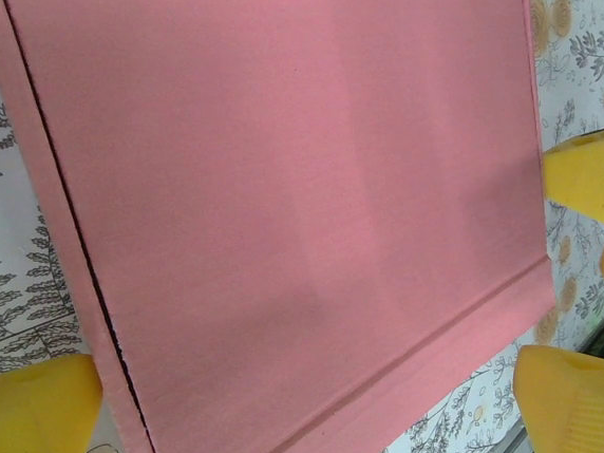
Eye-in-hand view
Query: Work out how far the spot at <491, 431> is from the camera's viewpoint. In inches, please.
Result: Around 10.4 inches.
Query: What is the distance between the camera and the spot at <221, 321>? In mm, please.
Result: Around 101 millimetres.
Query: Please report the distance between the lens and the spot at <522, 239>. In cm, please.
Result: Around 18.4 centimetres.
